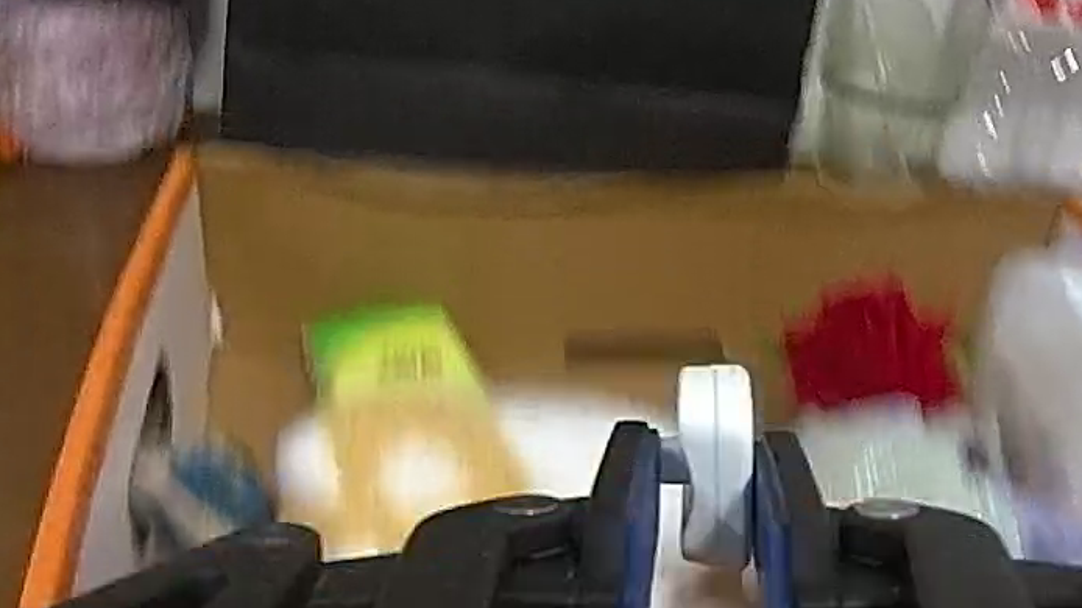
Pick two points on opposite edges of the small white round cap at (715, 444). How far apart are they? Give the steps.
Physical size ≈ 2.7 cm
Endpoints: (715, 364), (715, 566)
Size in pixels = 566 − 364 = 202 px
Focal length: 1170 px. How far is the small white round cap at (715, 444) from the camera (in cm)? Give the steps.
Distance from the camera = focal length × physical size ÷ size in pixels = 1170 × 2.7 ÷ 202 = 15.6 cm
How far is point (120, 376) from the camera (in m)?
0.242
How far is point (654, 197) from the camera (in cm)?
39.1
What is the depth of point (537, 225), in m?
0.385
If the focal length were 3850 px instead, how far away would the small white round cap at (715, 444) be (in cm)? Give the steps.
Distance from the camera = focal length × physical size ÷ size in pixels = 3850 × 2.7 ÷ 202 = 51.5 cm
